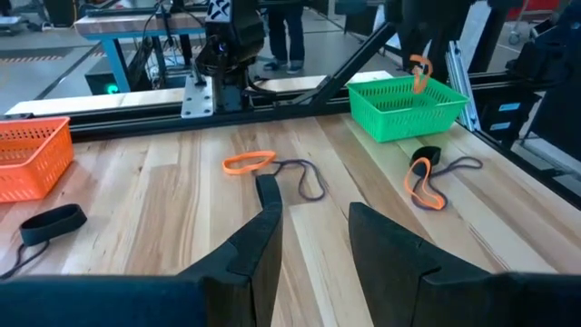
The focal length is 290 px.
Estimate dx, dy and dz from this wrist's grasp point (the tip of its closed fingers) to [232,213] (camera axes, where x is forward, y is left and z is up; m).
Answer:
(0.218, 0.076, -0.033)

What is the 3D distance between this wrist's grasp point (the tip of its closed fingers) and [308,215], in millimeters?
216

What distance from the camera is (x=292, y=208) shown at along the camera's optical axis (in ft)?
1.09

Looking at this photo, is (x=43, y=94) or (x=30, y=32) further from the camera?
(x=30, y=32)

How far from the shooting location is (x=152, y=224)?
0.31m

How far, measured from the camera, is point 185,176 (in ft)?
1.24

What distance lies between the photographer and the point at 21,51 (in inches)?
145.44

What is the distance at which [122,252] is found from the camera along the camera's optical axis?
0.936ft

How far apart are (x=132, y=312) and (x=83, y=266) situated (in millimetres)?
305

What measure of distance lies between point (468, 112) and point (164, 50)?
9.195 feet

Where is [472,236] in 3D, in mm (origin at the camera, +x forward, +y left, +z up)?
(297, -183, -72)

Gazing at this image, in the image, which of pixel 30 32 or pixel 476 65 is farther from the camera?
pixel 30 32

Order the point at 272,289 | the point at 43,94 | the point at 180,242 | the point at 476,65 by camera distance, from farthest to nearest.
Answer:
the point at 43,94
the point at 476,65
the point at 180,242
the point at 272,289

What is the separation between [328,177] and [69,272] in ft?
0.94

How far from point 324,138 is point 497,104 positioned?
379mm

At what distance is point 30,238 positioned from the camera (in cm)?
28.1

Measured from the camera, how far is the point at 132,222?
317 millimetres

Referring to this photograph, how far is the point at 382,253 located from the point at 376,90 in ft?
1.52

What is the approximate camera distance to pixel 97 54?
144.35 inches

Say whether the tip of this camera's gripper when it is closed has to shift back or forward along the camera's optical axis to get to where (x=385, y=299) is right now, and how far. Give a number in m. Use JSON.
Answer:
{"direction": "back", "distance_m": 0.034}

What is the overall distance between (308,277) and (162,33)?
139.0 cm

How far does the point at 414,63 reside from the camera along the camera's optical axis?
14.73 inches

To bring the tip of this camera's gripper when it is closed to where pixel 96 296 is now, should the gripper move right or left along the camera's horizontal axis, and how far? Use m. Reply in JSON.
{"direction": "left", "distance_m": 0.034}

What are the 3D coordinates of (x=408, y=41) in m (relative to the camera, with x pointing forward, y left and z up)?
(0.340, -0.136, 0.145)

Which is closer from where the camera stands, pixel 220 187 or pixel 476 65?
pixel 220 187

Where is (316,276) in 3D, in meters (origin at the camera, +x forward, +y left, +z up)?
(0.264, -0.022, -0.099)

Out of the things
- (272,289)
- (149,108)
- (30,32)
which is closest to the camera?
(272,289)
